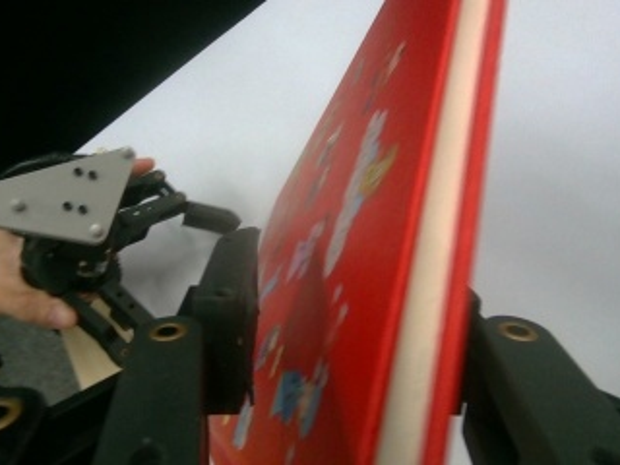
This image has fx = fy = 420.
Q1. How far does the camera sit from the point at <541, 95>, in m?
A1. 0.315m, roughly.

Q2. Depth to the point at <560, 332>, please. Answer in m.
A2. Somewhere near 0.240m.

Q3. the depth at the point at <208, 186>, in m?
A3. 0.364m, roughly.

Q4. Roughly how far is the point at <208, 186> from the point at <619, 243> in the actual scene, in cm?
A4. The distance is about 29.2cm.

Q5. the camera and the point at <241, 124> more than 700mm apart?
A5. no

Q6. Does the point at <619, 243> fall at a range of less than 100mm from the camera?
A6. no

